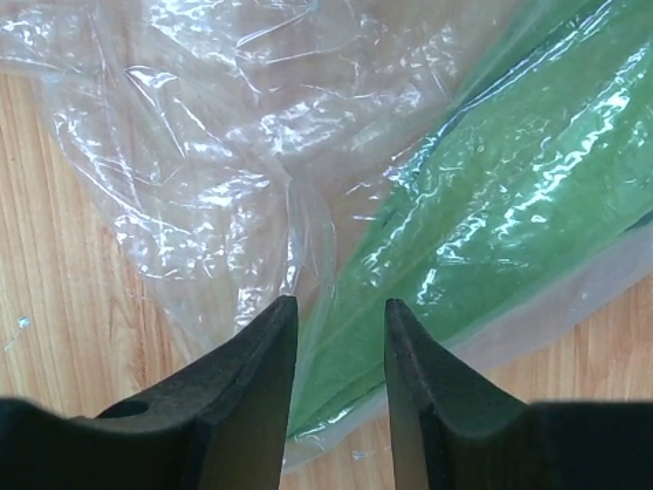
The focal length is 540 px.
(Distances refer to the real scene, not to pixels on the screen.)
I'm wondering how far the spot at <218, 481> is from the spot at <360, 412>.
118mm
how far away is the spot at <247, 423> from the camera in this shot
87mm
Tell me the distance from the camera to the spot at <360, 412>.
184mm
As seen in the photo, which lies farther from the camera: the spot at <11, 279> or the spot at <391, 346>?
The spot at <11, 279>
